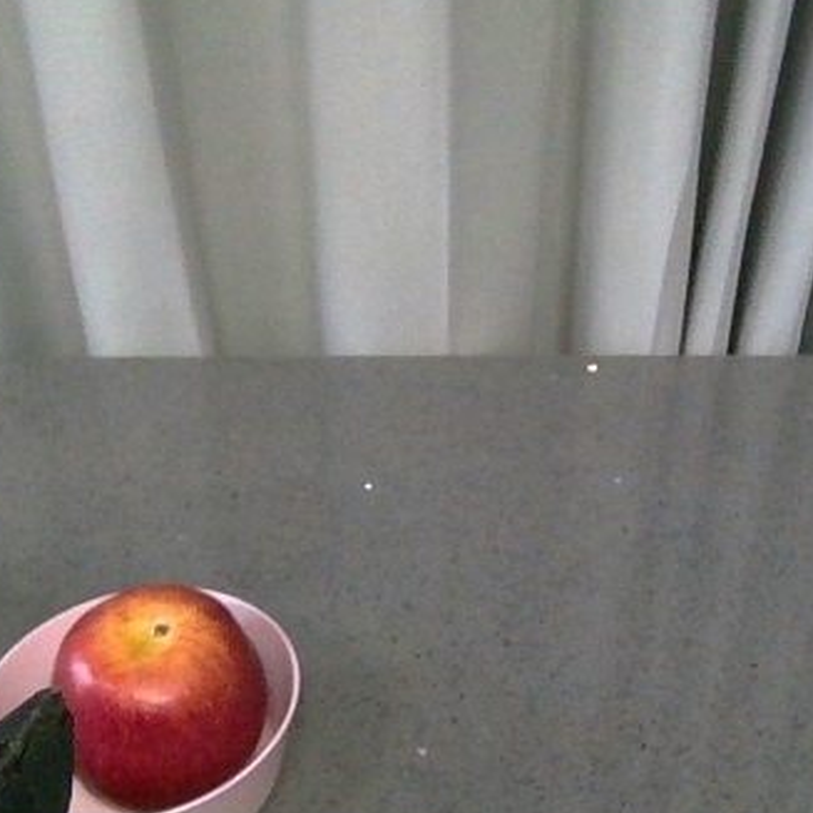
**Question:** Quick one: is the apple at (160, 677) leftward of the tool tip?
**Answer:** yes

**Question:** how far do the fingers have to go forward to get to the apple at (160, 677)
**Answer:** 186 mm

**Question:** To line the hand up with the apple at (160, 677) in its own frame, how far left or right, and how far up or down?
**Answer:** left 91 mm; down 153 mm

